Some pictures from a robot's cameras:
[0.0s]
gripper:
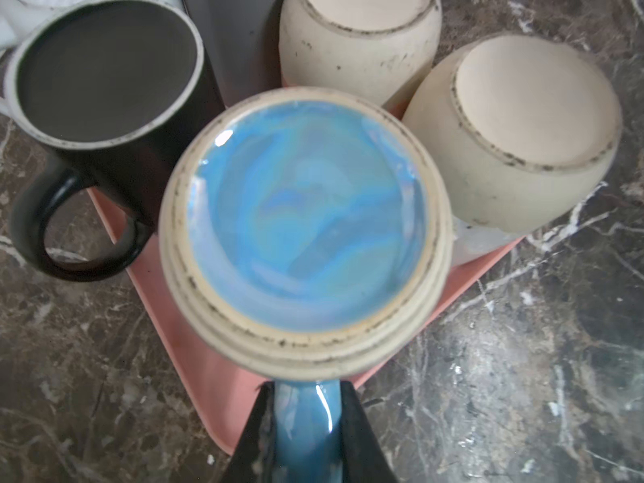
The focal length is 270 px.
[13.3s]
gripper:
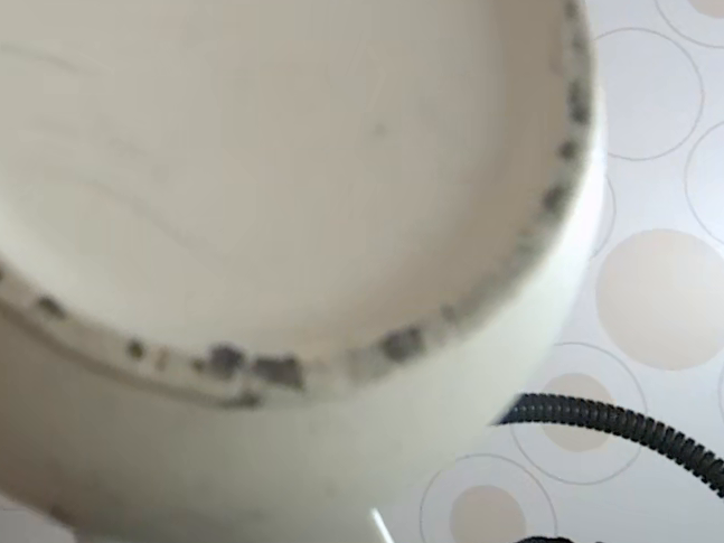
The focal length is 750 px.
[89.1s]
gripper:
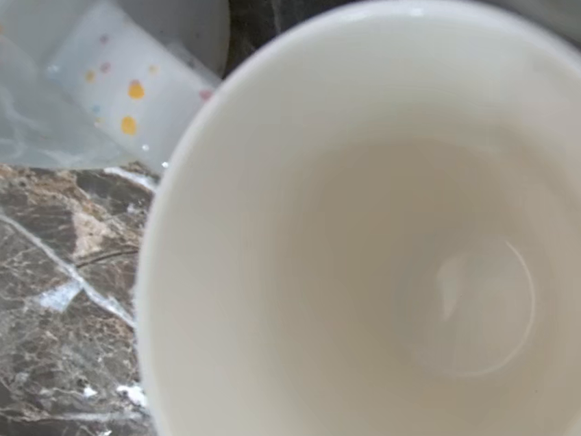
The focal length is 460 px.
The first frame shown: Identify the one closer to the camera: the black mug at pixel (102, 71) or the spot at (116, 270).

black mug at pixel (102, 71)

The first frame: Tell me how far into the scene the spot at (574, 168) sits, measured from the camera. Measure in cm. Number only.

10.5

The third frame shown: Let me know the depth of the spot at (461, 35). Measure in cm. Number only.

6.5

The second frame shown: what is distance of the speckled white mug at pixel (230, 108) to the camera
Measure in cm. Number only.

6.0

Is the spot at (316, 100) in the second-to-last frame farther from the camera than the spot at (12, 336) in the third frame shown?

no

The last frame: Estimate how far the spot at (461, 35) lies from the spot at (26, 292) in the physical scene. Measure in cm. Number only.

17.8

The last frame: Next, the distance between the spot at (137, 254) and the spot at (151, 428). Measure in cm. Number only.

5.9

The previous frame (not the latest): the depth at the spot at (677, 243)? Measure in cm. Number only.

70.7

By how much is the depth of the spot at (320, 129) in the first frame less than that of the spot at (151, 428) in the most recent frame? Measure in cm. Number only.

10.5

